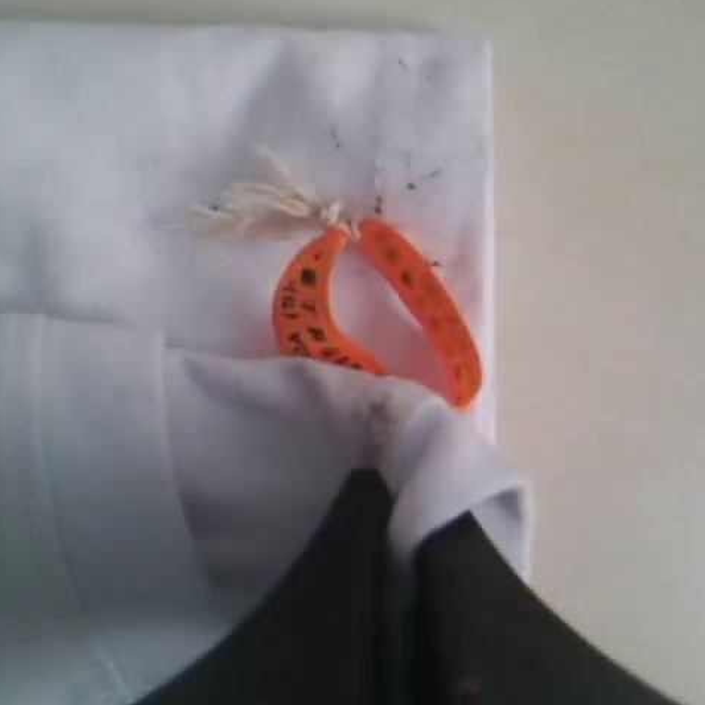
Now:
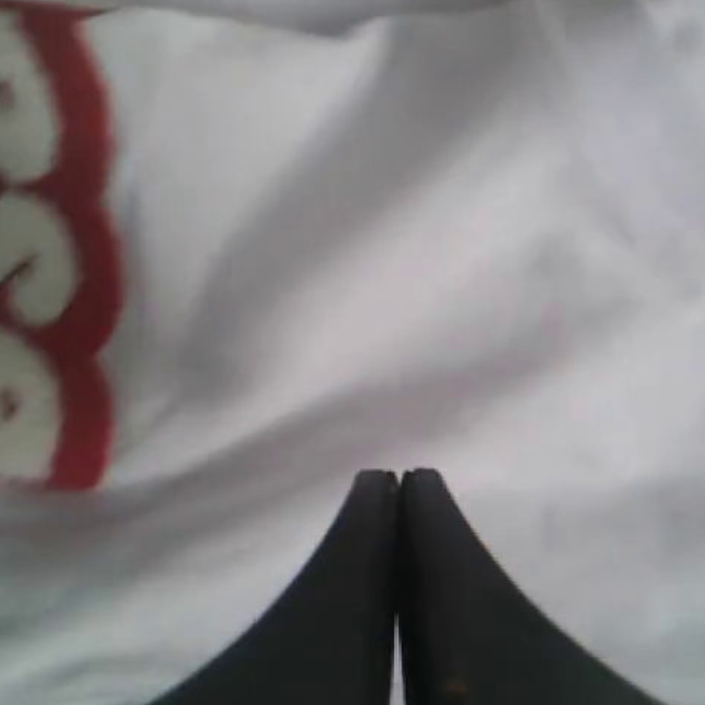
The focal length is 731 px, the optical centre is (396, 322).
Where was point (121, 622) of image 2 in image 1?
out of view
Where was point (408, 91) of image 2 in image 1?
out of view
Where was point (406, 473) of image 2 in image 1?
on the gripper
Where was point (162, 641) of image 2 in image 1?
out of view
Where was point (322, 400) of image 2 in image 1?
out of view
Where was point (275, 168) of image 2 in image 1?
out of view
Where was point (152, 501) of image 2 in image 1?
out of view
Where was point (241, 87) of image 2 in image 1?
out of view
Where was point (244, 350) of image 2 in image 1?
out of view
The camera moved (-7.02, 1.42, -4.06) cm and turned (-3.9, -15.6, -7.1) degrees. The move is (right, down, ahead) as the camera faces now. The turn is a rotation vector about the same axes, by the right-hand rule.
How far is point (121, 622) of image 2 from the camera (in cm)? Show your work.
In image 1: out of view, so can't triangulate
Depth ≈ 20.9 cm
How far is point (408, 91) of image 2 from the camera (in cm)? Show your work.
In image 1: out of view, so can't triangulate
Depth ≈ 19.5 cm
